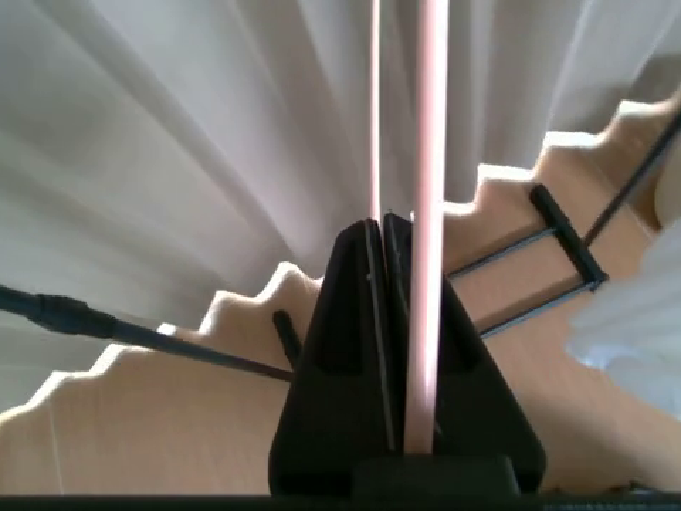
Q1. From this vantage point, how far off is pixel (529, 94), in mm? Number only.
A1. 926

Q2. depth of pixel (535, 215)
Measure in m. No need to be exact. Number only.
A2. 1.21

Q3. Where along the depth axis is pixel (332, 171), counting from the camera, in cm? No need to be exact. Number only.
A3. 85

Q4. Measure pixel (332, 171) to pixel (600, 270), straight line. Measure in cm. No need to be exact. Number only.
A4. 70

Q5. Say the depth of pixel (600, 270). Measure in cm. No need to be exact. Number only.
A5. 110

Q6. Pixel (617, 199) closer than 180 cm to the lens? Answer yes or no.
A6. Yes.

